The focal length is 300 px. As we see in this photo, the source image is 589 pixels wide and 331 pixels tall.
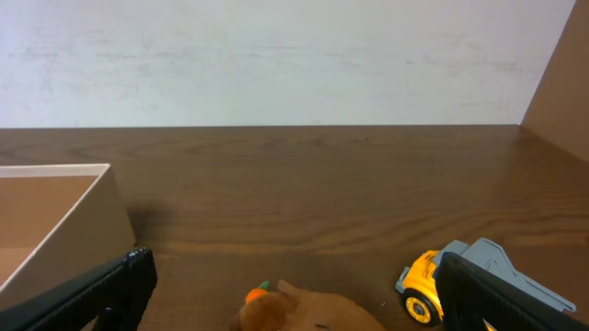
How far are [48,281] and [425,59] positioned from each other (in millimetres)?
630

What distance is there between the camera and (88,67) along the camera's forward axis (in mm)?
529

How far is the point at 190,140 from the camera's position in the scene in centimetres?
56.1

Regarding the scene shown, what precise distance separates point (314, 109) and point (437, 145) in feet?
0.807

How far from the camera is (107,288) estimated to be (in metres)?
0.075

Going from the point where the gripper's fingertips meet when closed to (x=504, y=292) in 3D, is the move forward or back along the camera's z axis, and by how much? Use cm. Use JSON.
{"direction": "back", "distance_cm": 2.8}

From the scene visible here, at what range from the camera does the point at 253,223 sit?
368 millimetres

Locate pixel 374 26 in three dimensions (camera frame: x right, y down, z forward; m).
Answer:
(0.148, -0.249, 0.535)

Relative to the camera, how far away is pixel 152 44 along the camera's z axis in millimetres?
515

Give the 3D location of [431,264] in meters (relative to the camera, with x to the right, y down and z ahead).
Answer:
(0.119, 0.085, 0.253)

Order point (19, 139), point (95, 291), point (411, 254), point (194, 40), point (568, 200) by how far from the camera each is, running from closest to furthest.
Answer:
point (95, 291) → point (411, 254) → point (568, 200) → point (194, 40) → point (19, 139)

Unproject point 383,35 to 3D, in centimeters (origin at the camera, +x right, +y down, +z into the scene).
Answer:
(16.8, -23.6, 54.5)

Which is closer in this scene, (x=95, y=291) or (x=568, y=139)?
(x=95, y=291)

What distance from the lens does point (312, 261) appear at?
12.52 inches

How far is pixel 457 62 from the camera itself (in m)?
0.580

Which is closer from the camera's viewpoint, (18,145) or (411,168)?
(411,168)

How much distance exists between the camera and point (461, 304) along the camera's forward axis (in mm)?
82

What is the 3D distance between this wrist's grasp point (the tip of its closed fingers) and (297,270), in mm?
226

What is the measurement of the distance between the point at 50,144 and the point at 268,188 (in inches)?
16.68

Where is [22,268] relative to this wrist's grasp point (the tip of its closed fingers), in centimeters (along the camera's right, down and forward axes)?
(-15.8, 2.7, 7.9)

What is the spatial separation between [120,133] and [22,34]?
213 mm

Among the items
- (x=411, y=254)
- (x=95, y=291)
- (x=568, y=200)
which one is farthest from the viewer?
(x=568, y=200)

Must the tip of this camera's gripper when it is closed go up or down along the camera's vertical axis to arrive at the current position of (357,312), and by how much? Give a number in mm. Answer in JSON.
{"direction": "down", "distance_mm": 64}

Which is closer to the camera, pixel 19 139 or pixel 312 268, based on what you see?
pixel 312 268

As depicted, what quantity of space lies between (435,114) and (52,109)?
76.5 centimetres

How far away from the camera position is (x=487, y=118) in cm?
64.6

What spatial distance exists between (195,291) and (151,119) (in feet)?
1.343
